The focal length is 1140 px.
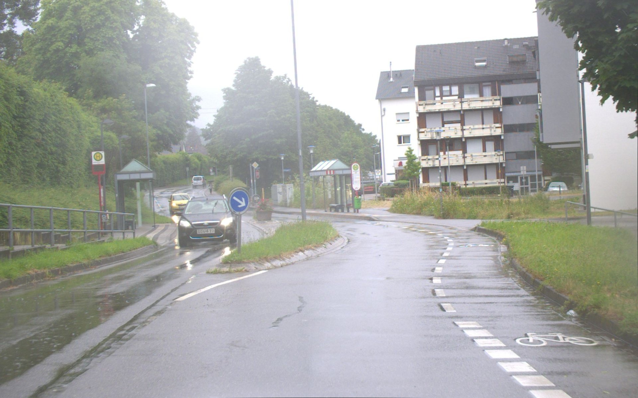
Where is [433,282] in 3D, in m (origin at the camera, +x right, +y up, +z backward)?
(1.86, -1.39, -18.18)

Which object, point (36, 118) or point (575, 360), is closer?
point (575, 360)

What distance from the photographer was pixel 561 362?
1020cm

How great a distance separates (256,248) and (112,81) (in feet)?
165

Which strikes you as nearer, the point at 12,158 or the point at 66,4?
the point at 12,158

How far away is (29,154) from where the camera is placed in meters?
40.7

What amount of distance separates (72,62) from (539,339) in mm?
65672

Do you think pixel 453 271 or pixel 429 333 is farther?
pixel 453 271

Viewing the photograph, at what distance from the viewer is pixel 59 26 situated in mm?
73769

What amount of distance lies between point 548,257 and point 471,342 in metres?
7.68

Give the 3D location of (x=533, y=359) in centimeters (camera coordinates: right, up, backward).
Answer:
(198, -150, -1040)

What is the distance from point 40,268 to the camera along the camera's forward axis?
22.2 metres

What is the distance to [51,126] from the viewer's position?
4388 cm

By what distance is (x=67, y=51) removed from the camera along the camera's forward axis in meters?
73.9

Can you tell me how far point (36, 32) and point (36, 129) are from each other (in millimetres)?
36071

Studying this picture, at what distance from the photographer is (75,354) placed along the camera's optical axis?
36.1 feet

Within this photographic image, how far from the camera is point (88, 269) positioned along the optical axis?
81.8ft

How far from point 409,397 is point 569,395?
47.8 inches

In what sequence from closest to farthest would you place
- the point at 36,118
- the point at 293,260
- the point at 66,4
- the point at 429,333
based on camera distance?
the point at 429,333 → the point at 293,260 → the point at 36,118 → the point at 66,4

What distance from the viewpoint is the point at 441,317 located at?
13909mm

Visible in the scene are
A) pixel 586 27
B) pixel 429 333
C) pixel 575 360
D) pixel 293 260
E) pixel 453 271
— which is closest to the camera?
pixel 575 360

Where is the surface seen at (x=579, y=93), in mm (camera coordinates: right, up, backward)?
(12170, 4674, -52738)

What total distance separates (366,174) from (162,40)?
791 inches
